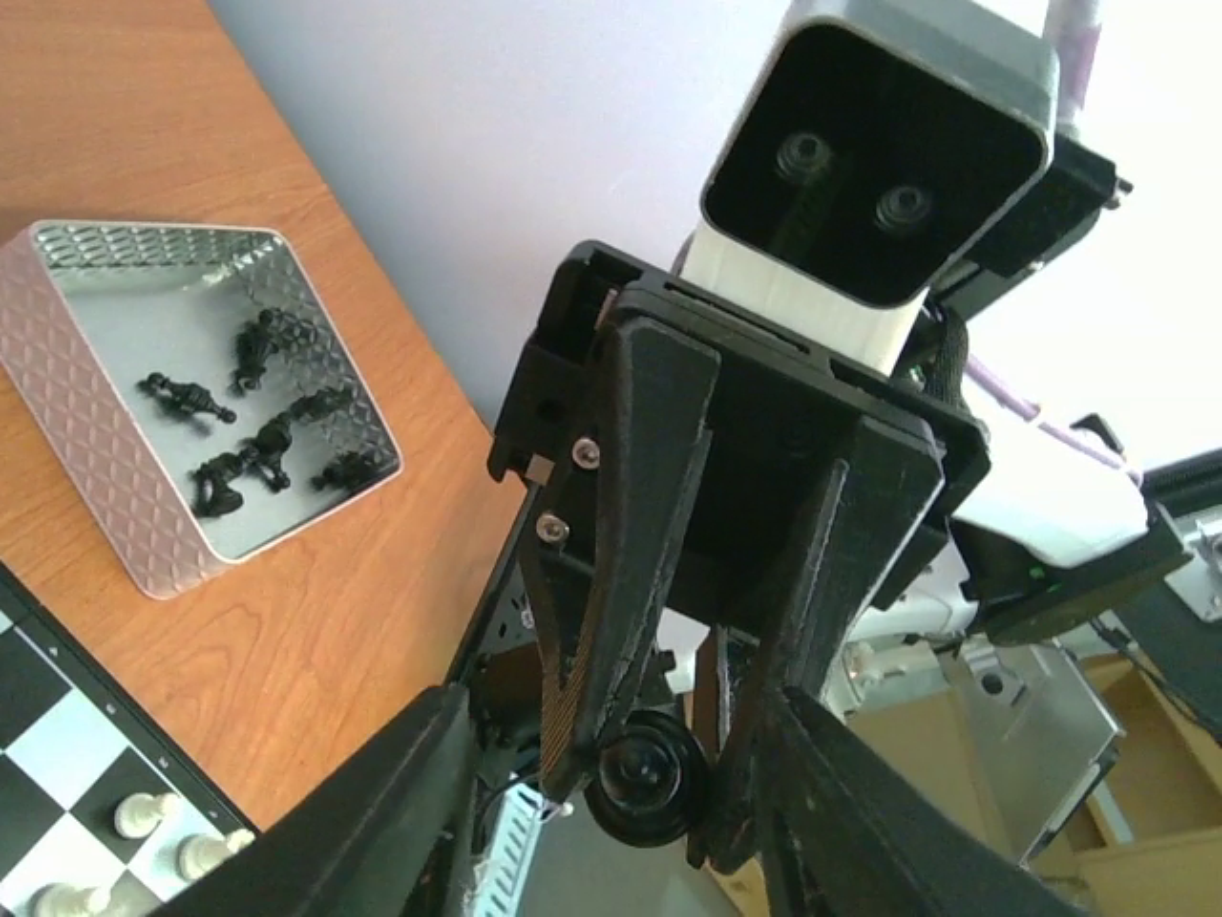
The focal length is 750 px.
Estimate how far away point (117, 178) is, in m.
0.429
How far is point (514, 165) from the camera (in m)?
0.675
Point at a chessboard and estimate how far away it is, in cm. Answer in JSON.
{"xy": [83, 749], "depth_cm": 28.2}
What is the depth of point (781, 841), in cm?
8.5
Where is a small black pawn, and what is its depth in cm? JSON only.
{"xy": [188, 400], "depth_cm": 40.0}
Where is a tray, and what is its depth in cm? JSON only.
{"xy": [107, 304], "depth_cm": 38.7}
